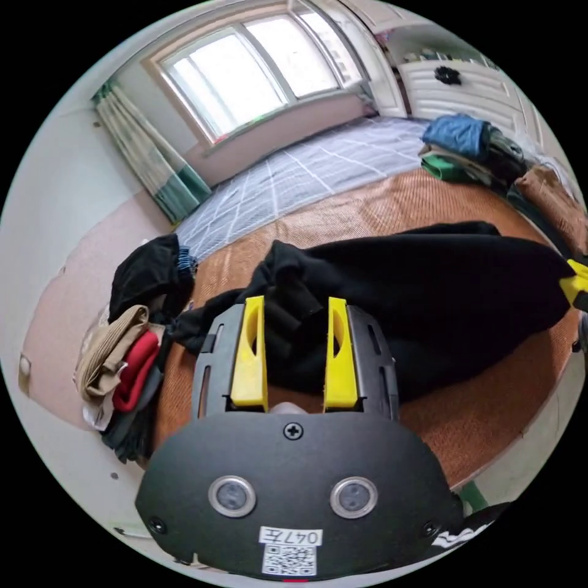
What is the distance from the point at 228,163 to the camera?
169.7cm

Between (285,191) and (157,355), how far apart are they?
862 mm

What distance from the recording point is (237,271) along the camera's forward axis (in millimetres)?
521

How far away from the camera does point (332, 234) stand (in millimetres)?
441

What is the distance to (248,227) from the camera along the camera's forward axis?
667 millimetres

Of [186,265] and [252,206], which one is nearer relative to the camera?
[186,265]

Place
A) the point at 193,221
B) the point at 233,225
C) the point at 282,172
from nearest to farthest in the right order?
the point at 233,225 → the point at 282,172 → the point at 193,221

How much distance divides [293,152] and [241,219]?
50.49 inches

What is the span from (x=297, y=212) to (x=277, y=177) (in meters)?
0.666

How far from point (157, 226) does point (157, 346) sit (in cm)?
199.3

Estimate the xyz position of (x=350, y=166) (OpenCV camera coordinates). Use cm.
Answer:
(27.7, -67.1, 69.6)

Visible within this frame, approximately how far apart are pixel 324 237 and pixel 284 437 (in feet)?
1.514

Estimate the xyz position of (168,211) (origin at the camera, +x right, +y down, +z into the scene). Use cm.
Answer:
(-164.2, -113.0, 168.3)

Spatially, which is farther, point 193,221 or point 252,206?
point 193,221

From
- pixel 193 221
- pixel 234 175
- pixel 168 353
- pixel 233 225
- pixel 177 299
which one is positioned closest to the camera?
pixel 168 353

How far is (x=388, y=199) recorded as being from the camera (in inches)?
17.22

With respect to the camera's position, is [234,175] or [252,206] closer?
[252,206]

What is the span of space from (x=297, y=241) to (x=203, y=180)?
2056mm

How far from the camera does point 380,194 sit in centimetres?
46.6

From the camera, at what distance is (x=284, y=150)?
1.620 meters

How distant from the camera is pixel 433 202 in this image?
35.8 cm

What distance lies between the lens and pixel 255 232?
62.0 cm

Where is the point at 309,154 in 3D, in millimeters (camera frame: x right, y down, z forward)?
(107, -1174, 1114)
